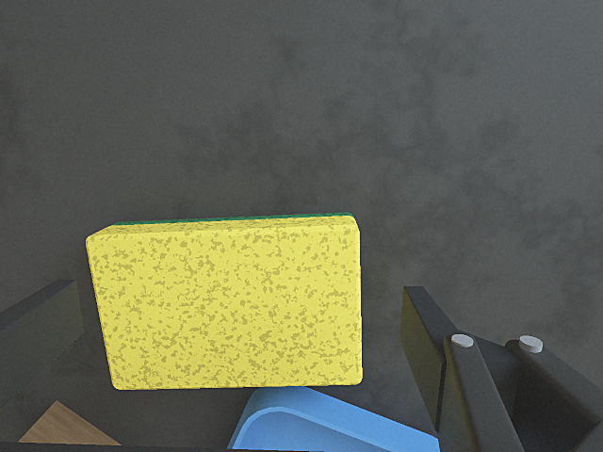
The move that takes the tool tip to pixel 25,185, in its own frame, is 0.11 m to the left, 0.03 m up and 0.06 m forward.
To grasp the sponge seen at 230,301, the jaws have to slide left.
Judging by the wrist camera, the tool tip reaches alignment with pixel 197,399 by moving down.
